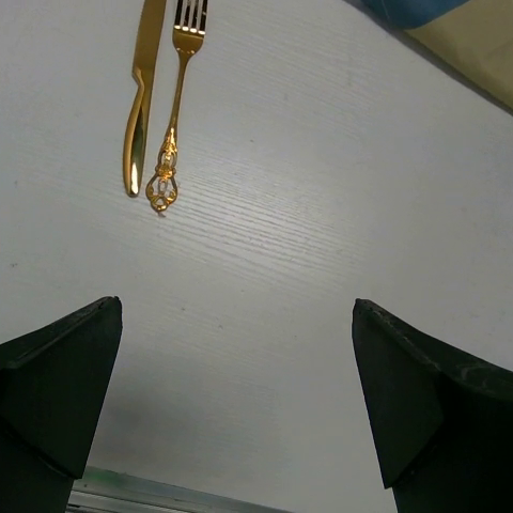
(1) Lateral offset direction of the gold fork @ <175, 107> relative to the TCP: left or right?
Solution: left
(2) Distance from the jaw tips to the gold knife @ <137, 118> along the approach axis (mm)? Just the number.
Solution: 229
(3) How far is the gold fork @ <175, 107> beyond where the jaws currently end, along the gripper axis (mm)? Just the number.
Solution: 243
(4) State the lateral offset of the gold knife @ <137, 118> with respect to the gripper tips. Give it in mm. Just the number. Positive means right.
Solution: -89
